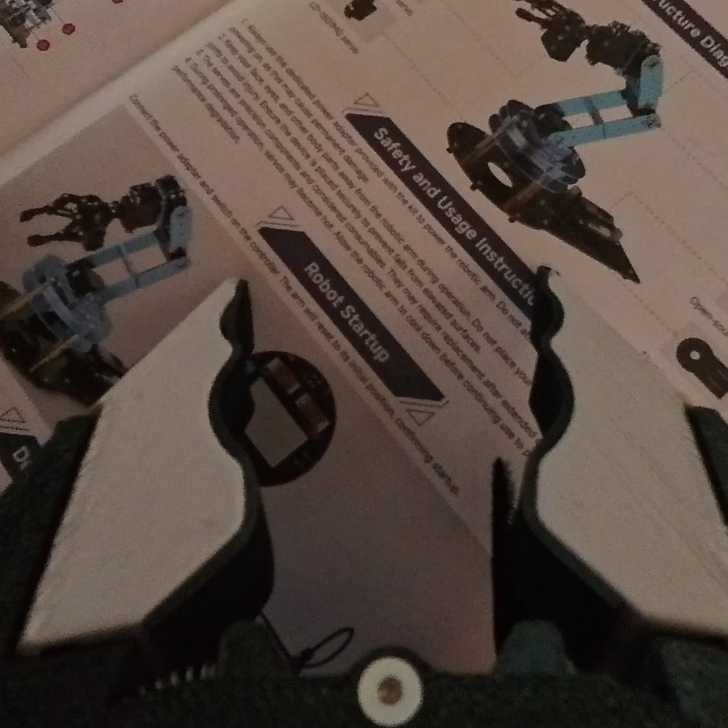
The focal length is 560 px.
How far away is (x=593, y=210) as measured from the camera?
0.15m

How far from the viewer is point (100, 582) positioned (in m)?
0.07

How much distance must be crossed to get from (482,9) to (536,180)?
6.1 centimetres

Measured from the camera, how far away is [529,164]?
0.15m

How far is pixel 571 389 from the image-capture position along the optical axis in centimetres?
9.3

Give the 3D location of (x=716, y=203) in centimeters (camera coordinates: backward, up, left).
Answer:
(-14.8, 4.6, -10.0)

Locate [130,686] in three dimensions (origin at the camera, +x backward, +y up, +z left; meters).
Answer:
(-0.062, -0.034, 0.024)

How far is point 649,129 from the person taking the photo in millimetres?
154

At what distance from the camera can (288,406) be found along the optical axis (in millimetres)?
148

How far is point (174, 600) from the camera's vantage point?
66mm

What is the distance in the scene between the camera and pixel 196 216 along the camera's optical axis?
0.527 feet

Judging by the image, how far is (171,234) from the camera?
0.16 m

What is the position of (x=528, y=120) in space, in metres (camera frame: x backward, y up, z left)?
(-0.158, 0.073, -0.049)
